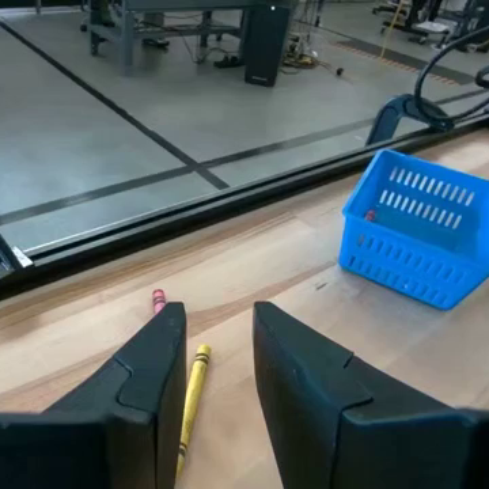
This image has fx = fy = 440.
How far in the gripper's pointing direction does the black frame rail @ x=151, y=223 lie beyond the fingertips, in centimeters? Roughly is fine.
26
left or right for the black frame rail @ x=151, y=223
left
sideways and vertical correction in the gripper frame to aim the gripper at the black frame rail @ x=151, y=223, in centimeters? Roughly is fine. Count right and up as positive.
-4, -5
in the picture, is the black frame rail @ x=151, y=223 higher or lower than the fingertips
higher
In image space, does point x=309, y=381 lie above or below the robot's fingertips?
below
